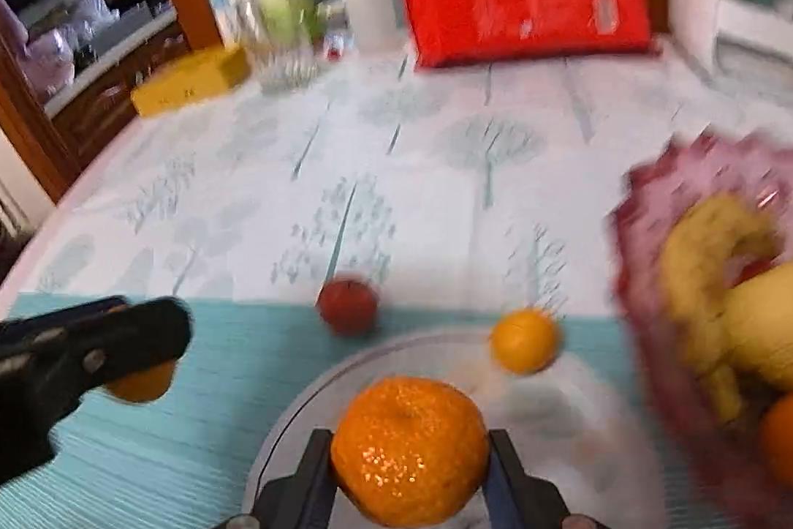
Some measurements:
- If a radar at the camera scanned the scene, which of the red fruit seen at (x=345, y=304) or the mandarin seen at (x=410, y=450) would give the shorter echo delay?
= the mandarin
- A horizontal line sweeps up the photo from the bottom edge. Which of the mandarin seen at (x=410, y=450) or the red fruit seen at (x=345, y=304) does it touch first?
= the mandarin
